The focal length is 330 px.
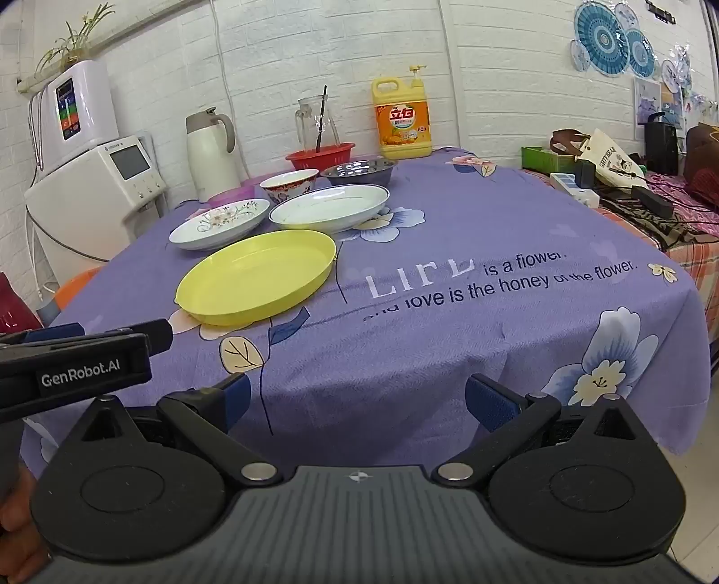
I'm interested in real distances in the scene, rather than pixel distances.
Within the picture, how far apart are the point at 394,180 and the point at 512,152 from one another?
0.582 m

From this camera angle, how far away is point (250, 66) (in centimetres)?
76.8

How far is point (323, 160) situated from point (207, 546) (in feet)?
2.660

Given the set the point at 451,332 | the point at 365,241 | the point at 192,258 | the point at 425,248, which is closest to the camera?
the point at 451,332

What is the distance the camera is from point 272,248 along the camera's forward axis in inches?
16.38

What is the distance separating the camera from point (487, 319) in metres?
0.234

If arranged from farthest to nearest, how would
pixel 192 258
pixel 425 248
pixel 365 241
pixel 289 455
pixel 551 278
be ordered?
pixel 192 258
pixel 365 241
pixel 425 248
pixel 551 278
pixel 289 455

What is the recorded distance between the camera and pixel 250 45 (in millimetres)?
733

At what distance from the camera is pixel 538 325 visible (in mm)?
218

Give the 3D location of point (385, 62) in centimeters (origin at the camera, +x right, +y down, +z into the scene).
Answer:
(7.1, -65.7, 79.7)

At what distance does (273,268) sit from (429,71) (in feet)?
2.687

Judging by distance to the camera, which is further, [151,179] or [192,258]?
[151,179]

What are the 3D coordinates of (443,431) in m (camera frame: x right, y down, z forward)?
(0.056, 0.095, 0.209)

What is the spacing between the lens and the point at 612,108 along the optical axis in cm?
85.0

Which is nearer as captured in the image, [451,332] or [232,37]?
[451,332]

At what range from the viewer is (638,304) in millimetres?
209

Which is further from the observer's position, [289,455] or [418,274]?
[418,274]

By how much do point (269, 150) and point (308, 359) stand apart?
0.854 metres

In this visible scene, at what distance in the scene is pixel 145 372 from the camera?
0.106 meters

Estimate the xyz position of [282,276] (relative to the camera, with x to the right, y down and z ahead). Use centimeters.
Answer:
(-8.2, -1.7, 35.0)

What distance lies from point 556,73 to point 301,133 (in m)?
0.875

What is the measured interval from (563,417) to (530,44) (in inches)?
46.55

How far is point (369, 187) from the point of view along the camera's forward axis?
0.503 m
